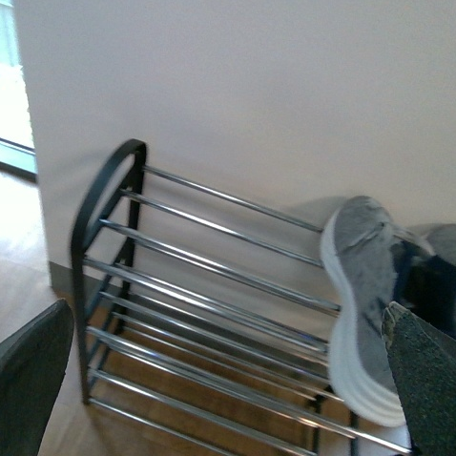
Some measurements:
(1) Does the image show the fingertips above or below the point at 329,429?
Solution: Above.
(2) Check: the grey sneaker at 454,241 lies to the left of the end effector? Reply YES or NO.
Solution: NO
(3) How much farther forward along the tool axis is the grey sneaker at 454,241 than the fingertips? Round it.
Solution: Roughly 0.28 metres.
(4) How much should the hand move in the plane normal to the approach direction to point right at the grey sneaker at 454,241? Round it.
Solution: Right 0.29 metres; down 0.15 metres.
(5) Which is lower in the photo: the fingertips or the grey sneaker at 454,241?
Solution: The fingertips.
